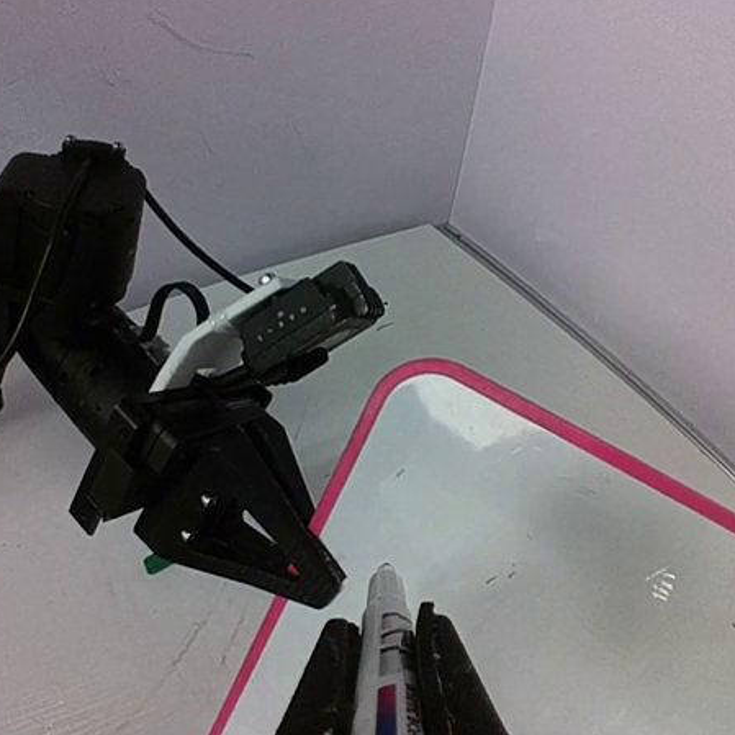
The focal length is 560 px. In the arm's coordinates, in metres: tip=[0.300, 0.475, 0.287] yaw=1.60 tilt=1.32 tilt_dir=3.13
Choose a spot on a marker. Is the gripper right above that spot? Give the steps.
Marker: at (387, 717)
Going straight down, the gripper lands at: (397, 640)
Offset right in the image ≈ -0.006 m
Offset up in the image ≈ -0.020 m
Image right, in the arm's axes = (cos(yaw), sin(yaw)) = (cos(1.60), sin(1.60)) = (-0.029, 1.000)
Image up, in the arm's axes = (-sin(yaw), cos(yaw)) = (-1.000, -0.029)
Move = offset right × image right + offset up × image up = -0.006 × (-0.029, 1.000) + (-0.020) × (-1.000, -0.029) = (0.020, -0.005) m
New position = tip + move = (0.300, 0.475) + (0.020, -0.005) = (0.320, 0.470) m
Distance to move = √(0.020² + (-0.005)²) = 0.021 m
Lined up (within 0.02 m)? 0.021 ≥ 0.02, so no
